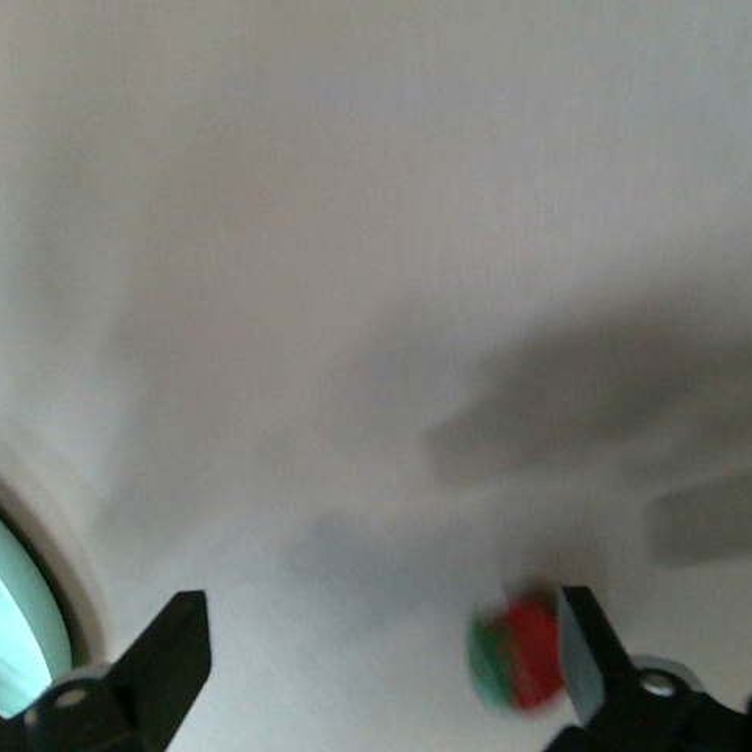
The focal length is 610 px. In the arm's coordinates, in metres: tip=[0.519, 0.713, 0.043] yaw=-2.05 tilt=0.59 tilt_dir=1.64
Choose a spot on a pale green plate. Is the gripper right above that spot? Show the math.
Pale green plate: pixel (5, 643)
Spot straight below the gripper: (445, 527)
Gap right in the picture ≈ -0.326 m
Gap up in the picture ≈ -0.202 m
Picture right, in the arm's axes = (cos(yaw), sin(yaw)) = (cos(-2.05), sin(-2.05)) = (-0.461, -0.887)
Picture up, in the arm's axes = (-sin(yaw), cos(yaw)) = (0.887, -0.461)
Move = gap right * picture right + gap up * picture up = -0.326 * (-0.461, -0.887) + (-0.202) * (0.887, -0.461) = (-0.029, 0.382) m
Goal = tip + move = (0.519, 0.713) + (-0.029, 0.382) = (0.490, 1.095) m
Length of the move = sqrt((-0.029)^2 + 0.382^2) = 0.383 m
Lined up (within 0.02 m)? 0.383 >= 0.02, so no
